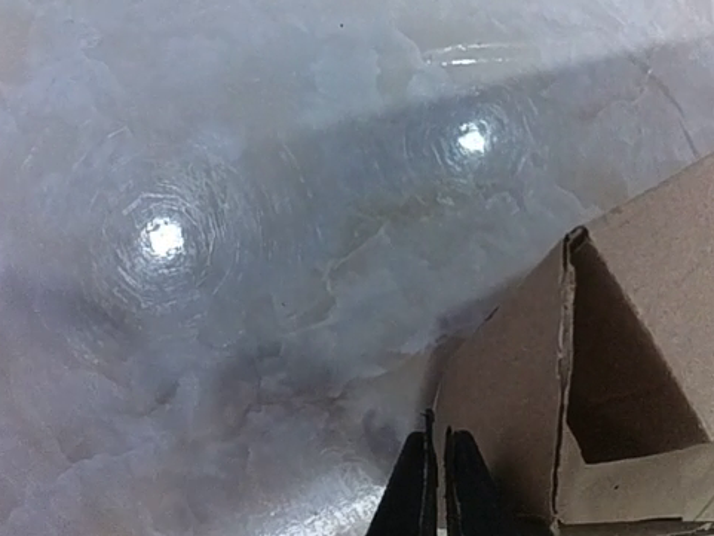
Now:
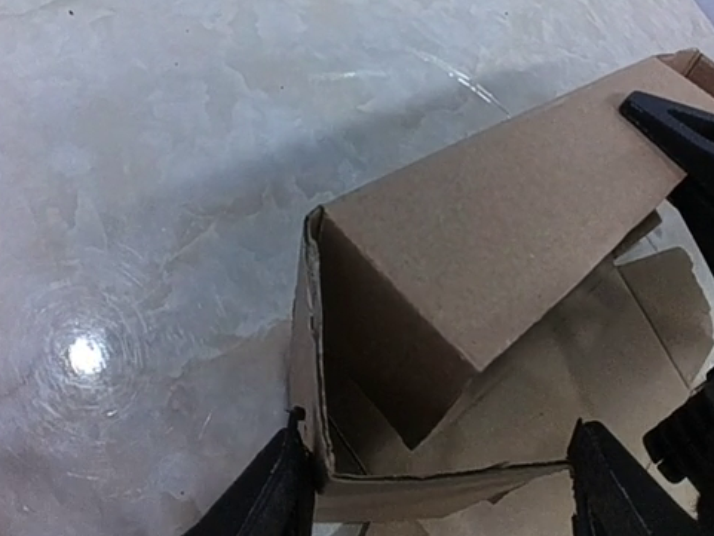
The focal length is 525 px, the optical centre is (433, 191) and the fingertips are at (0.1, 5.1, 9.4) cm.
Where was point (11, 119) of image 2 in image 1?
[141, 87]
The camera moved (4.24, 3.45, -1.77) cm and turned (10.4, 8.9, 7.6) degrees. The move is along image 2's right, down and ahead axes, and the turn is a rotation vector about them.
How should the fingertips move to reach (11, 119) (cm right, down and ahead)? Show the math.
Same point in image 1: (141, 87)
Lens distortion: too large to triangulate
Estimated depth ≈ 15.5 cm
Right of the camera ≈ -16.3 cm
Down from the camera ≈ -2.8 cm
From the fingertips = (right, down, depth) - fingertips = (-16.3, -2.8, 15.5) - (0.1, 5.1, 9.4) = (-16.4, -7.9, 6.1) cm
Between the fingers? no
